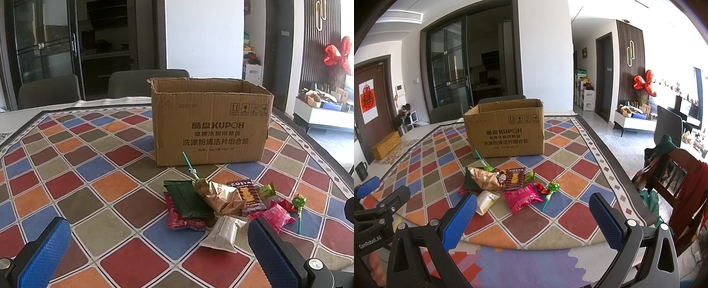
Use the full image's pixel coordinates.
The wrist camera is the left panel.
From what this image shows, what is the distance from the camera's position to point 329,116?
2124 mm

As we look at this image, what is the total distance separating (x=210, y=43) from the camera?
148.5cm

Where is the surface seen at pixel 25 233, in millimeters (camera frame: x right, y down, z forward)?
(-235, 139, 253)

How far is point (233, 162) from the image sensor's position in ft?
1.457

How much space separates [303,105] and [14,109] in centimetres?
318.0

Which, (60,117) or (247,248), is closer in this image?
(247,248)

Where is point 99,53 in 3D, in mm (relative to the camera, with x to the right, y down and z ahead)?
(-1263, -1543, 3211)

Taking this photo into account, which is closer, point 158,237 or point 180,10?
point 158,237

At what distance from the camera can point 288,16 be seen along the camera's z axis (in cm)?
246.8

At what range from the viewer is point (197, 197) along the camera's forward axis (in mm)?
318

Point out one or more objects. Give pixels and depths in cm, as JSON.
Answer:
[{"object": "snacks", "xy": [226, 205], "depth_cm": 27.3}, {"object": "desk", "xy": [99, 185], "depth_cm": 37.3}, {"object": "cardboard box", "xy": [208, 125], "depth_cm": 38.8}]

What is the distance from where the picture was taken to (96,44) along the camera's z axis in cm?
331.9

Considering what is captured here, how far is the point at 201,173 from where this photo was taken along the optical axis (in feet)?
1.350

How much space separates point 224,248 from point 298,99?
268.4 cm

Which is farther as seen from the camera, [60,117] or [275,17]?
[275,17]

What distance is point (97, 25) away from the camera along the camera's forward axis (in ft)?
10.384

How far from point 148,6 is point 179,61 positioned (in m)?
0.534

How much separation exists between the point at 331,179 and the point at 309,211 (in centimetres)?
14.5
